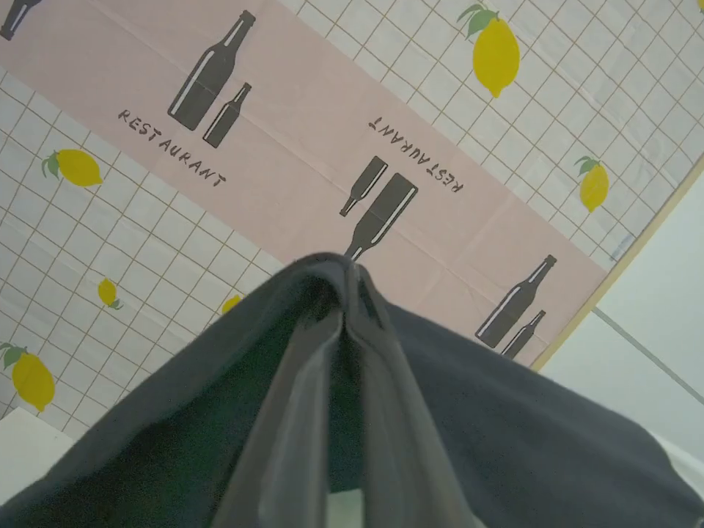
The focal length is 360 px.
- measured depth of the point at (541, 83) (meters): 0.566
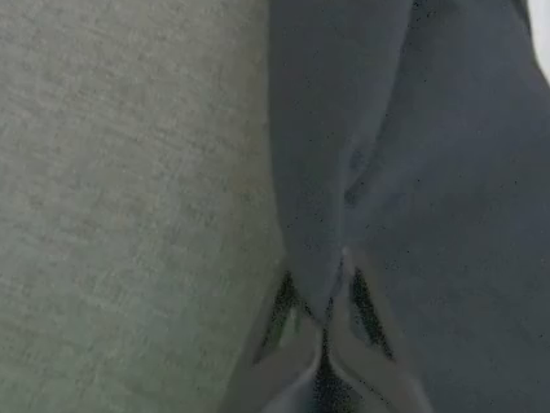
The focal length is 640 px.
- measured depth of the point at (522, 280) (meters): 0.172
